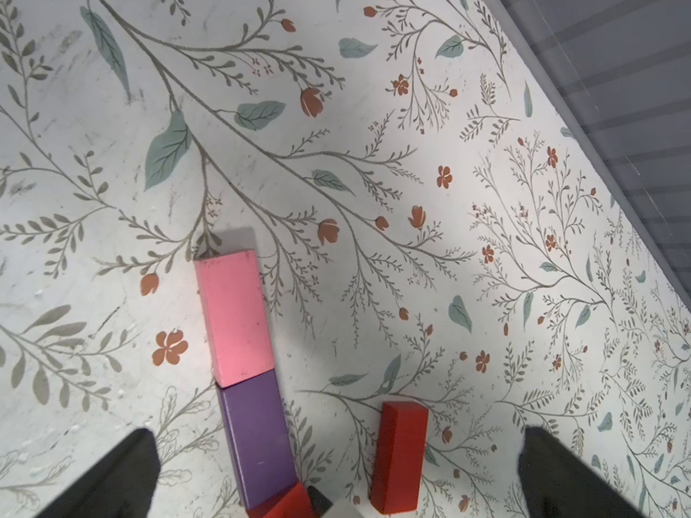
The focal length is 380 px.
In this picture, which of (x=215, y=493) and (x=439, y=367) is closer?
(x=215, y=493)

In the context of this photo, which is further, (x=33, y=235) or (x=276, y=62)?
(x=276, y=62)

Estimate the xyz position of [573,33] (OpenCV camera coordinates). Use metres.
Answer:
(0.212, -0.197, 0.342)

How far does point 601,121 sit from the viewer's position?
15.96 inches

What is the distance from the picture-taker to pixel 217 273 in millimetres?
182

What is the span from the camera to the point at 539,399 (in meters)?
0.354

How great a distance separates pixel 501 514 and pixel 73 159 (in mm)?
383

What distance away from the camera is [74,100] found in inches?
6.25

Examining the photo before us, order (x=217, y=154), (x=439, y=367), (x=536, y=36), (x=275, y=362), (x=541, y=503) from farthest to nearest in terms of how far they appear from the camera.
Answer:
(x=536, y=36) → (x=439, y=367) → (x=275, y=362) → (x=217, y=154) → (x=541, y=503)

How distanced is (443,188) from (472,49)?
11.3 cm

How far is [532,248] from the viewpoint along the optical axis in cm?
34.3

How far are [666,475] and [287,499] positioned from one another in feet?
1.801

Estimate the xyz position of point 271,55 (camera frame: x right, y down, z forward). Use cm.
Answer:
(-4.2, -10.9, 20.7)

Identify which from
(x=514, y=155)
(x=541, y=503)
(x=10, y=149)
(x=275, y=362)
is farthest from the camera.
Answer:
(x=514, y=155)

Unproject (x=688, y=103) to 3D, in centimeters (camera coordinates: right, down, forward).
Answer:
(31.8, -13.6, 34.8)

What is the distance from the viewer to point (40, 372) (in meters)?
0.158

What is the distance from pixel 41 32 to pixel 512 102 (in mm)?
327

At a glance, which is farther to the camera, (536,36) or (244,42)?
(536,36)

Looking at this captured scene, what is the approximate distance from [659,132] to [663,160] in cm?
4.1

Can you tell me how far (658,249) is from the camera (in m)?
0.521

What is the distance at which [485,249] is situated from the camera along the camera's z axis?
1.014 ft

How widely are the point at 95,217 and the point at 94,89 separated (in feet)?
0.179

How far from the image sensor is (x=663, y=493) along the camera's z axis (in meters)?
0.499
